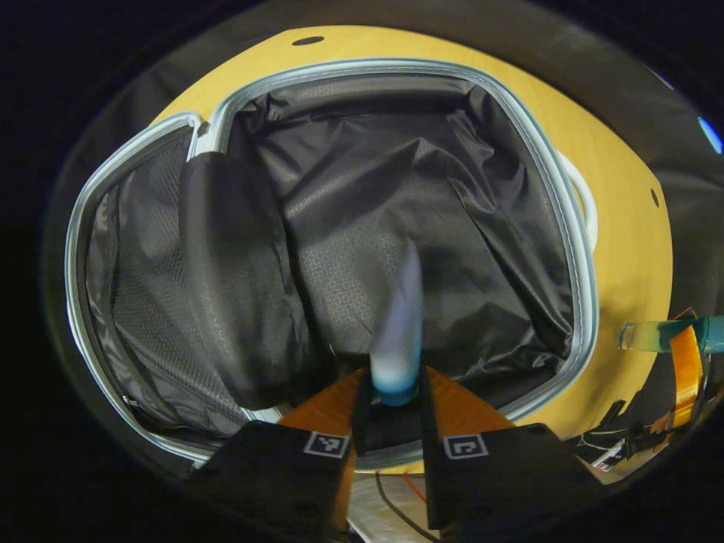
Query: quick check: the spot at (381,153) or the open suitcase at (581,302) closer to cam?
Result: open suitcase at (581,302)
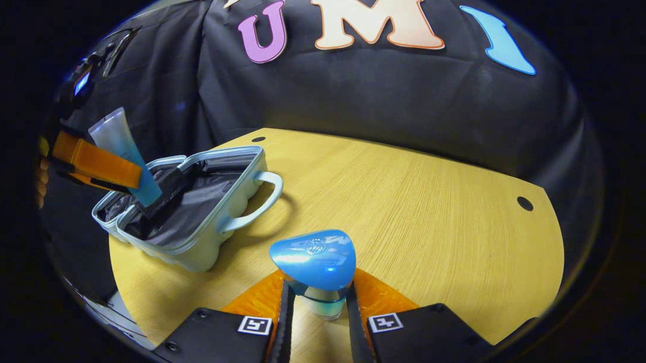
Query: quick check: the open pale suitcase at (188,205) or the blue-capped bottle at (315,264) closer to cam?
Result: blue-capped bottle
